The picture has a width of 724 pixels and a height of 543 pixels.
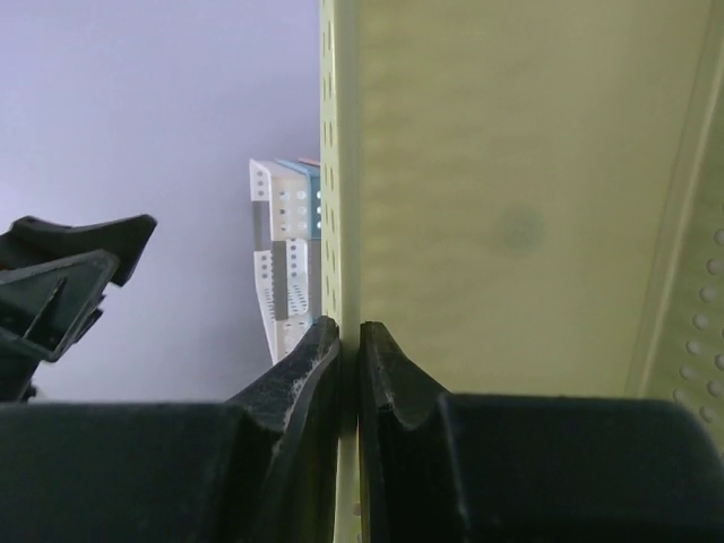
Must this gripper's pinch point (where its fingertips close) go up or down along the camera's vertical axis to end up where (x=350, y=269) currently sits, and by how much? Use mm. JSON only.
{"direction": "up", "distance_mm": 18}

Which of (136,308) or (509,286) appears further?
(136,308)

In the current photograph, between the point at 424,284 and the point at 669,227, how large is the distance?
14.0cm

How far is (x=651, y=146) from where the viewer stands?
227mm

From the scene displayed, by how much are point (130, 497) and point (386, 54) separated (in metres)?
0.194

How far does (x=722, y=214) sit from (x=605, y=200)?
0.053 meters

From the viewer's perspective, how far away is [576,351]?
24.8cm

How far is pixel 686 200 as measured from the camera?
232 millimetres

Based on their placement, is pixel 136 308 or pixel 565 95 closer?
pixel 565 95

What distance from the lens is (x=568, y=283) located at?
236 mm

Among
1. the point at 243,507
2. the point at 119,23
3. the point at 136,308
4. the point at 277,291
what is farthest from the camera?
the point at 136,308

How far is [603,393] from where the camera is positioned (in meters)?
0.259

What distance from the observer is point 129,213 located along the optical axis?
727 mm

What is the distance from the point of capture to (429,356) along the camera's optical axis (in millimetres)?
229

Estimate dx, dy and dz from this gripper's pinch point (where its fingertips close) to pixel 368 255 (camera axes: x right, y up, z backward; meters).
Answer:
(0.007, 0.025, -0.060)

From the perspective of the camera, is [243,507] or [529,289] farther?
[529,289]

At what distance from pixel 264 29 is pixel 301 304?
49.4cm

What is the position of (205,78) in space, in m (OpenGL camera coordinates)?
(-0.246, 0.303, -0.705)

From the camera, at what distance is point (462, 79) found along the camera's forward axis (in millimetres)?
199

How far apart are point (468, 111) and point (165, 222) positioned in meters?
0.665

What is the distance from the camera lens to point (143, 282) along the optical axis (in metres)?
0.765

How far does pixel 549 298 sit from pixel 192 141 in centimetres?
65.8

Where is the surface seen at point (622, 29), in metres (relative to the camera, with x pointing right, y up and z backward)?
(0.126, 0.113, -0.209)

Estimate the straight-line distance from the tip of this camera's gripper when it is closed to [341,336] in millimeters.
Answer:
30

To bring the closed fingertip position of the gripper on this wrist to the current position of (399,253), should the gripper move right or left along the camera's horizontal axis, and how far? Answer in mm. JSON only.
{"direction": "right", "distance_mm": 22}

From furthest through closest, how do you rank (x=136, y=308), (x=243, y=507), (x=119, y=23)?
(x=136, y=308), (x=119, y=23), (x=243, y=507)

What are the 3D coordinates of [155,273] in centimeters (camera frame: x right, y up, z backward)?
(-35.3, -0.9, -76.7)
